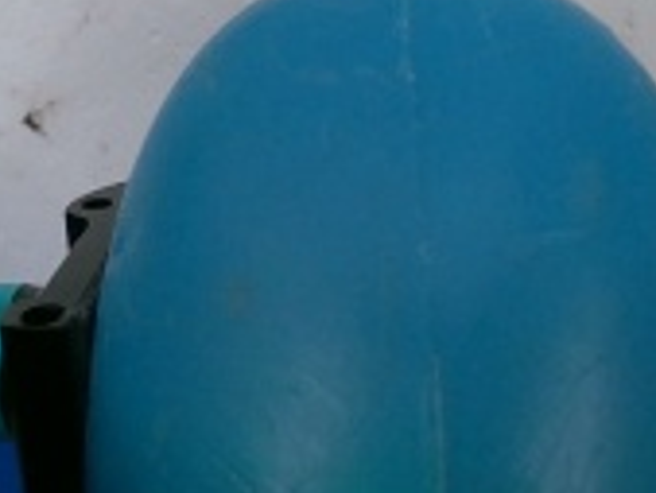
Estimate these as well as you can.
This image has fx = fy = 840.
Compute the depth of the point at (553,17) in camera coordinates. Report lengths in cm.
approx. 8.9 centimeters

In the actual world, the point at (273,164) is how far from the point at (428,277) (cm)?
approx. 1.8 centimeters

What's the range from the camera to the point at (273,164) (cm)?
approx. 7.6 centimeters

